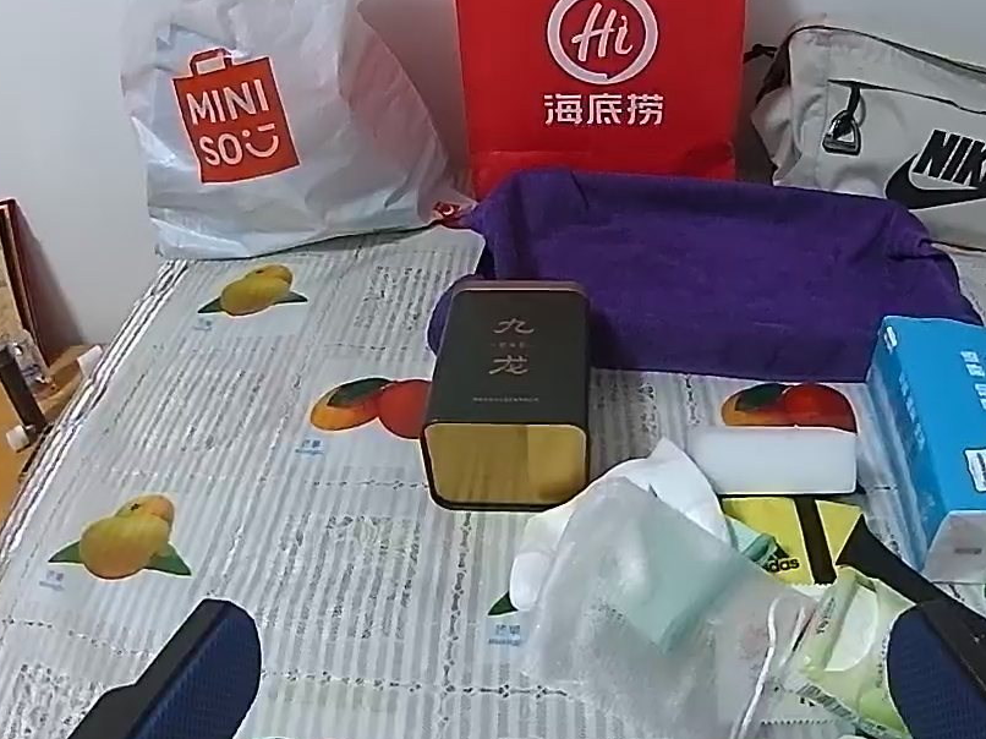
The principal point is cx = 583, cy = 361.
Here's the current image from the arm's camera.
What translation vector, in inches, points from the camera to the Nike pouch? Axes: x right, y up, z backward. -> (12.3, 8.4, -22.1)
